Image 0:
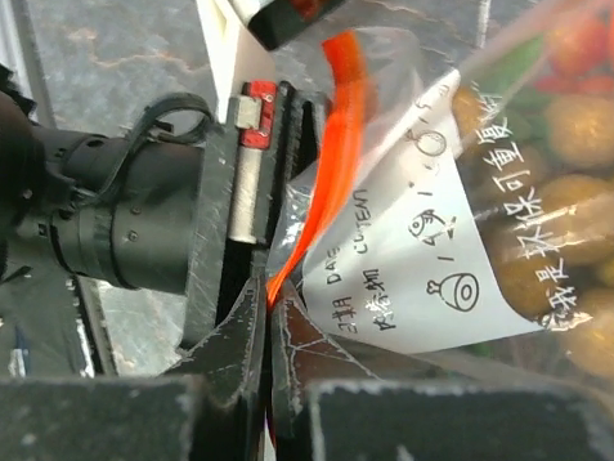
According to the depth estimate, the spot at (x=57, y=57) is 45 centimetres from the camera.
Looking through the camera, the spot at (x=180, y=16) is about 39 centimetres away.
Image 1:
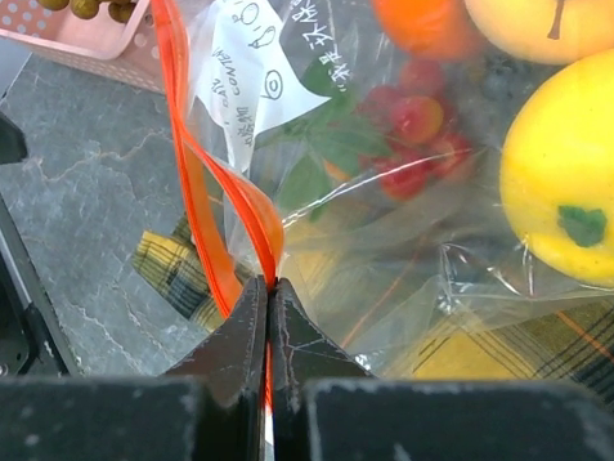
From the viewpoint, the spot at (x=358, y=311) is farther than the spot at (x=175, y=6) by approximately 5 centimetres.
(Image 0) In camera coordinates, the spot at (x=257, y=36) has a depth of 17 centimetres.
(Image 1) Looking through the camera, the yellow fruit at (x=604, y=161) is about 14 centimetres away.
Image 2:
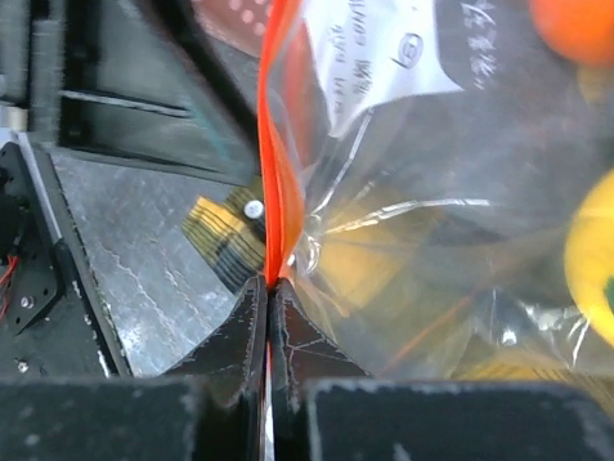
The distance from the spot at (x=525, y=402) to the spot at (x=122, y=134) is 19 centimetres.
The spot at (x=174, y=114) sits 19 centimetres from the camera.
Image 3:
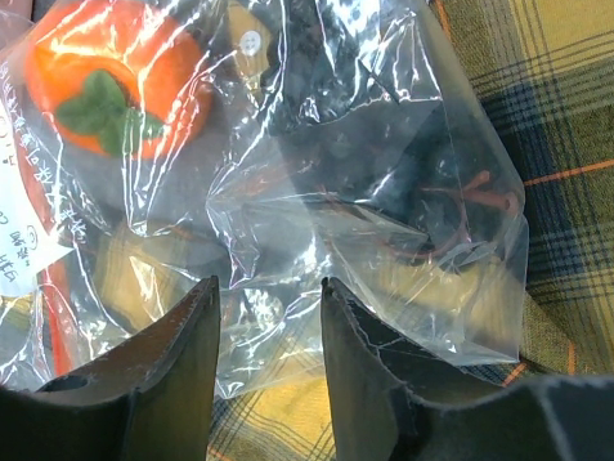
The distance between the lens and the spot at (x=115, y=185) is 20 centimetres.
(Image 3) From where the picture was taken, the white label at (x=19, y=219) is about 20 centimetres away.
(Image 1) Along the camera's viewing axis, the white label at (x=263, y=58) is 18 centimetres out.
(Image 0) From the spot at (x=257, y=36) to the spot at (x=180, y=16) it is 26 centimetres.
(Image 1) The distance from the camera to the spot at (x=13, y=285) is 45 centimetres.
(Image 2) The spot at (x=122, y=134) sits 19 centimetres from the camera.
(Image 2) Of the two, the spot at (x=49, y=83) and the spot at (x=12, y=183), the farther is the spot at (x=12, y=183).
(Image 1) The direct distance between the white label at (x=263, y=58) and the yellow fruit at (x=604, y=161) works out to 11 centimetres.
